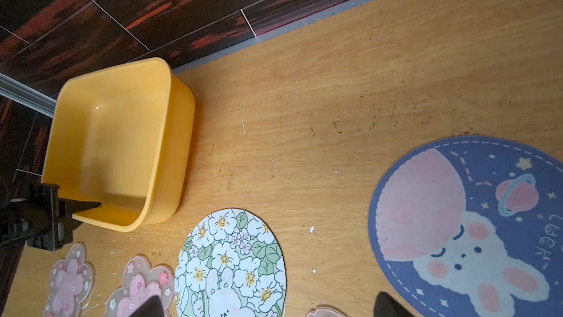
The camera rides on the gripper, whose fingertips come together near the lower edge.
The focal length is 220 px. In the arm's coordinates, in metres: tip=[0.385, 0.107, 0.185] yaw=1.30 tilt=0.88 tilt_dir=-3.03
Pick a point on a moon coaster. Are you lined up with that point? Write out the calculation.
Moon coaster: pixel (473, 238)
Where the gripper would land if lowered straight down: (324, 282)
Gap right in the image: about 0.140 m
Gap up in the image: about 0.041 m
Image right, in the arm's axes = (cos(yaw), sin(yaw)) = (cos(1.30), sin(1.30)) = (0.267, 0.964)
Image up, in the arm's axes = (-sin(yaw), cos(yaw)) = (-0.964, 0.267)
Move = gap right * image right + gap up * image up = 0.140 * (0.267, 0.964) + 0.041 * (-0.964, 0.267) = (-0.002, 0.146) m
Target = tip + move = (0.385, 0.107) + (-0.002, 0.146) = (0.383, 0.253) m
Distance to move = sqrt((-0.002)^2 + 0.146^2) = 0.146 m
Lined up (within 0.02 m)? 0.146 >= 0.02, so no
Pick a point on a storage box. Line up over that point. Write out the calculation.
Storage box: pixel (182, 141)
Where the gripper would land if lowered straight down: (324, 282)
Gap right in the image: about -0.191 m
Gap up in the image: about 0.182 m
Image right, in the arm's axes = (cos(yaw), sin(yaw)) = (cos(1.30), sin(1.30)) = (0.267, 0.964)
Image up, in the arm's axes = (-sin(yaw), cos(yaw)) = (-0.964, 0.267)
Move = gap right * image right + gap up * image up = -0.191 * (0.267, 0.964) + 0.182 * (-0.964, 0.267) = (-0.226, -0.136) m
Target = tip + move = (0.385, 0.107) + (-0.226, -0.136) = (0.159, -0.029) m
Distance to move = sqrt((-0.226)^2 + (-0.136)^2) = 0.264 m
Lined up before moving (within 0.02 m)? 0.264 >= 0.02, so no
